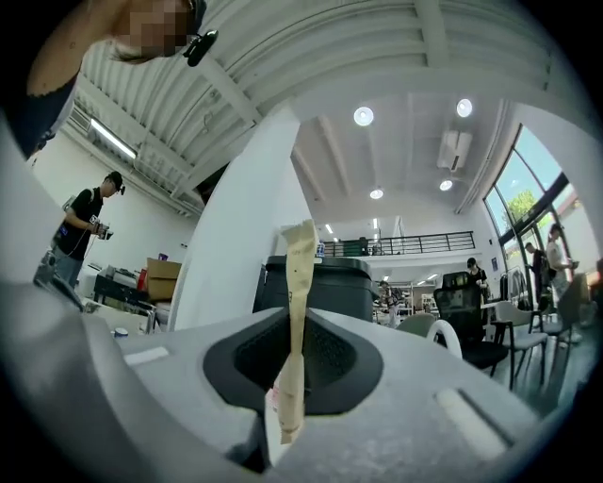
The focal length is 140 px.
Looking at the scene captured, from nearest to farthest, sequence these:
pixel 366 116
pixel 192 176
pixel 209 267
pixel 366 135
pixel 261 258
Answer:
pixel 209 267, pixel 261 258, pixel 192 176, pixel 366 116, pixel 366 135

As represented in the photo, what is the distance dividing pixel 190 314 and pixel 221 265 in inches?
8.76

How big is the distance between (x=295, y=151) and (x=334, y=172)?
1.717 metres

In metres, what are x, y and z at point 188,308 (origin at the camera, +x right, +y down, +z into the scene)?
(-0.415, 0.259, 0.430)

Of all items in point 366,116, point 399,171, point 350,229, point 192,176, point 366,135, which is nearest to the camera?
point 192,176

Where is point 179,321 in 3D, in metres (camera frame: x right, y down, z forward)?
(-0.473, 0.324, 0.421)

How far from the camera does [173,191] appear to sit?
7.865 feet

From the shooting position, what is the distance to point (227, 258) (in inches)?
20.55

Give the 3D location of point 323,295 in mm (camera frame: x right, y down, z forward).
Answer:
(102, 230, 555)

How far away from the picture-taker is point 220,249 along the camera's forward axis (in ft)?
1.698

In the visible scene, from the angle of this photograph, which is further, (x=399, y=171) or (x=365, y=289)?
(x=399, y=171)

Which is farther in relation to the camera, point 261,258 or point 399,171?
point 399,171

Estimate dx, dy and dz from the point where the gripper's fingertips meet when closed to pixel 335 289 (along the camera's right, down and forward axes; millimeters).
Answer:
(159, 149, 446)

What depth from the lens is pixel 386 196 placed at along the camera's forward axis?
523.0cm

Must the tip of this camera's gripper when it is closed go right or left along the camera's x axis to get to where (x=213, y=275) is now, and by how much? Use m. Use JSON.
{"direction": "left", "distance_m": 0.304}

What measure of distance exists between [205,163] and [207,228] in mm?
1831

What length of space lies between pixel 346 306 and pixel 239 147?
6.223 feet

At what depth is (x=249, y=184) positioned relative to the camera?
2.140 ft

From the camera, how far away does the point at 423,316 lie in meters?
0.739

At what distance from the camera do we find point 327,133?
3.883m

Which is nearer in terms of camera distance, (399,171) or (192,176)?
(192,176)

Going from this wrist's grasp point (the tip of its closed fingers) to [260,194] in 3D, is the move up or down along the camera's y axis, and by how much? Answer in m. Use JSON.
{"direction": "up", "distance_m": 0.284}

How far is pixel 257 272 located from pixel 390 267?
17.396 feet

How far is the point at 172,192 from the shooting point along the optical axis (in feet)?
7.976

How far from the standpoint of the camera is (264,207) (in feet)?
2.351

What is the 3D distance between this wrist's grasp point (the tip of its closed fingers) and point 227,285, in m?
0.492

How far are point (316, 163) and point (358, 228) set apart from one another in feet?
10.963
